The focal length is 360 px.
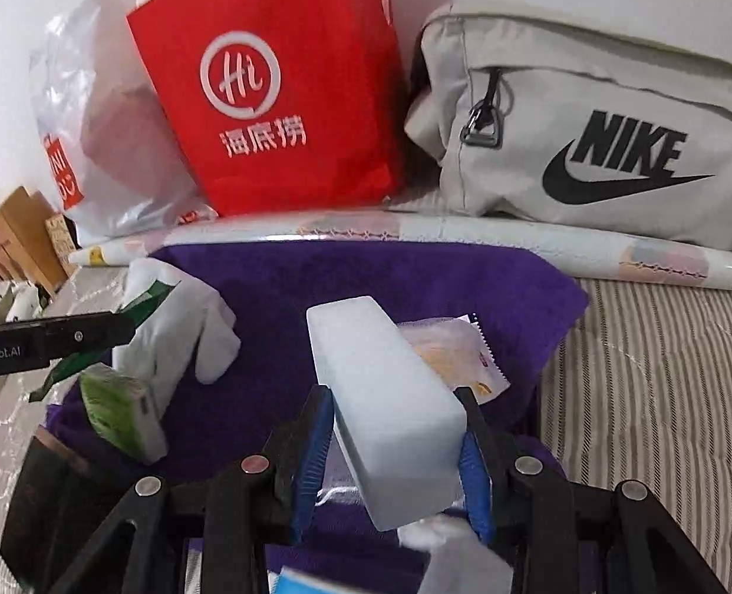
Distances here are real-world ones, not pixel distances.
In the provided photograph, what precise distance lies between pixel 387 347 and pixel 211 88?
298mm

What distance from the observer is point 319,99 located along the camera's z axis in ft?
0.882

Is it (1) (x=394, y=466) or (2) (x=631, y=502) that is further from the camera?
(1) (x=394, y=466)

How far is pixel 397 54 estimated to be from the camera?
0.956 ft

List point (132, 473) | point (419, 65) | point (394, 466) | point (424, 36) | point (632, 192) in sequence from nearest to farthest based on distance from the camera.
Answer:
1. point (394, 466)
2. point (132, 473)
3. point (632, 192)
4. point (424, 36)
5. point (419, 65)

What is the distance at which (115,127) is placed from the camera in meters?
0.300

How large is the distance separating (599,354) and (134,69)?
517 millimetres

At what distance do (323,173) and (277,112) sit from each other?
0.241 feet

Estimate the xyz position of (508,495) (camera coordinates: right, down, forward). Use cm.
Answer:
(3.0, 4.3, 6.6)

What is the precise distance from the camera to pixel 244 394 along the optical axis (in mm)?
229

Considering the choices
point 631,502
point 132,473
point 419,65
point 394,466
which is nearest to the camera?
point 631,502

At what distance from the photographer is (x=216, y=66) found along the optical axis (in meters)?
0.257

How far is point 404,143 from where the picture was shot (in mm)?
320

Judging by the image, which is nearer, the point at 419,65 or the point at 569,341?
the point at 569,341

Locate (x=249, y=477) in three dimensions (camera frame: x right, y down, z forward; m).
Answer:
(-0.026, 0.040, 0.071)

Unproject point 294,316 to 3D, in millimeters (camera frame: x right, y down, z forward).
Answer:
(-53, 14, 266)

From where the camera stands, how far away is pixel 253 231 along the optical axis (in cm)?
29.9

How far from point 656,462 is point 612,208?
0.583 ft

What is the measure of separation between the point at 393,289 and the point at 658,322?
19.8 centimetres

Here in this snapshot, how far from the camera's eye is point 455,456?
0.099m

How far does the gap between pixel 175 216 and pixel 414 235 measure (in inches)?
11.81

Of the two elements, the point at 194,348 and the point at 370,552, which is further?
the point at 194,348

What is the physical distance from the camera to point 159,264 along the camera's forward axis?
25.4cm
